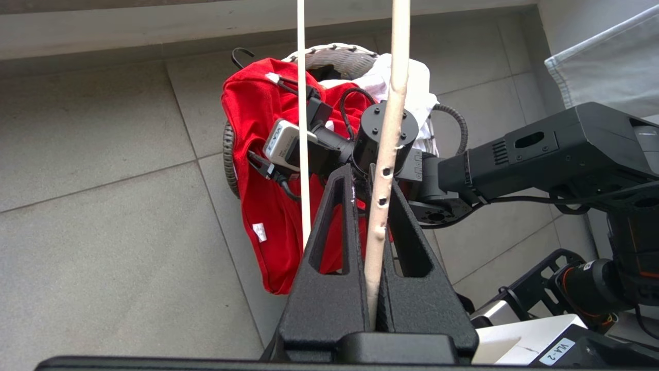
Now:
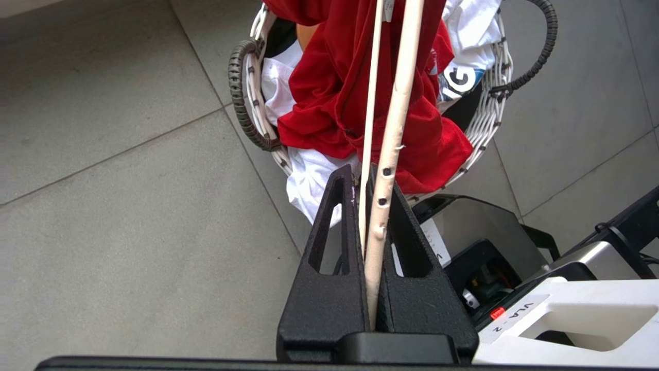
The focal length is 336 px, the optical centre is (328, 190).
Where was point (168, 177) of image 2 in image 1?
[132, 216]
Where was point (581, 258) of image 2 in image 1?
[485, 313]
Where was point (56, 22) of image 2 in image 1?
[59, 67]
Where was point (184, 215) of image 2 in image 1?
[141, 254]
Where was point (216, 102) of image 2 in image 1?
[191, 154]
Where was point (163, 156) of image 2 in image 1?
[132, 196]
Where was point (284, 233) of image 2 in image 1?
[235, 282]
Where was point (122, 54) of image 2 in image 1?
[112, 102]
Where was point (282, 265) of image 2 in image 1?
[229, 313]
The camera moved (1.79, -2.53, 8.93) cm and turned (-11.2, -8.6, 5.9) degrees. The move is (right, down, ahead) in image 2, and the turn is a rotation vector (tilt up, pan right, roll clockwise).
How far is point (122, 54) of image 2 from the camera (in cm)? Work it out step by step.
In image 1: (112, 102)
Lens distortion: small
Without the rotation = (112, 102) rotated by (11.2, 8.6, -5.9) degrees = (156, 59)
Parallax in x = 156 - 122 = 34 px
Pixels from centre = 156 - 328 = -172 px
Depth = (focal length * move right - pixels from centre * move ahead) / parallax = (336 * 1.79 - (-172) * 8.93) / 34 = (601.44 - (-1535.96)) / 34 = 2137.4 / 34 = 62.9 cm
